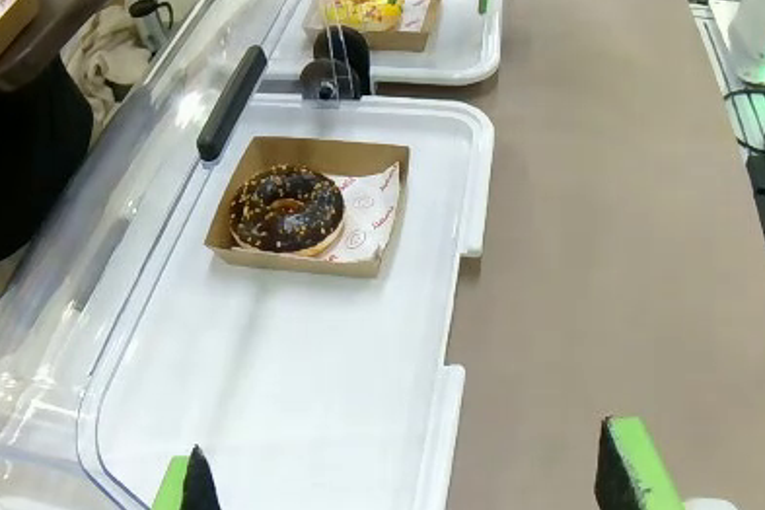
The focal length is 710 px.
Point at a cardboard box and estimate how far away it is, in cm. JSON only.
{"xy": [339, 158], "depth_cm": 60.5}
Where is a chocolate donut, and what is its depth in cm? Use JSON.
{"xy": [289, 209], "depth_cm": 56.1}
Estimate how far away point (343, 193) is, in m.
0.586
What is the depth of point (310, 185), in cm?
57.6
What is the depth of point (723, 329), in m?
0.477
